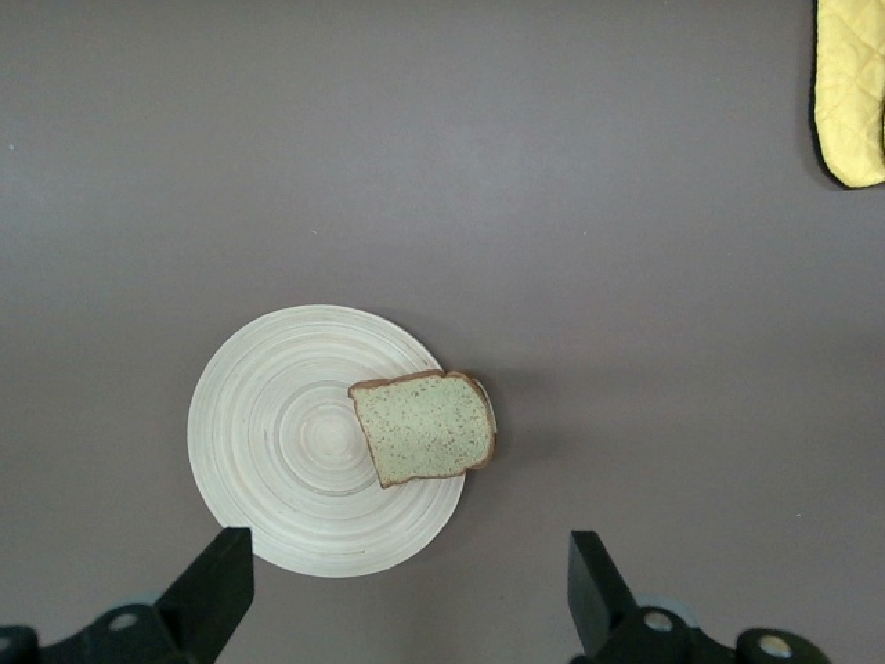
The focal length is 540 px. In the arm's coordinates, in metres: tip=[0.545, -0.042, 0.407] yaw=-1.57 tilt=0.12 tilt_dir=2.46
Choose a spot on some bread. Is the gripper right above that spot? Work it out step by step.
Bread: at (429, 421)
Where the gripper would land: (465, 326)
Offset right in the picture ≈ -0.035 m
Offset up in the picture ≈ -0.086 m
Picture right, in the arm's axes = (cos(yaw), sin(yaw)) = (cos(-1.57), sin(-1.57)) = (0.001, -1.000)
Picture up, in the arm's axes = (-sin(yaw), cos(yaw)) = (1.000, 0.001)
Move = offset right * picture right + offset up * picture up = -0.035 * (0.001, -1.000) + (-0.086) * (1.000, 0.001) = (-0.086, 0.035) m
Target = tip + move = (0.545, -0.042) + (-0.086, 0.035) = (0.459, -0.007) m
Length of the move = sqrt((-0.086)^2 + 0.035^2) = 0.093 m
Lined up (within 0.02 m)? 0.093 >= 0.02, so no
